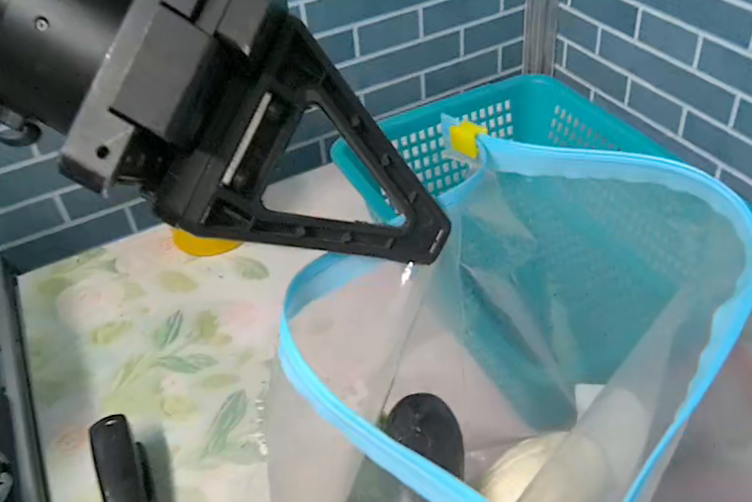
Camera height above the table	446 millimeters
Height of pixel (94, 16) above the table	384 millimeters
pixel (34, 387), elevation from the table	0 millimeters
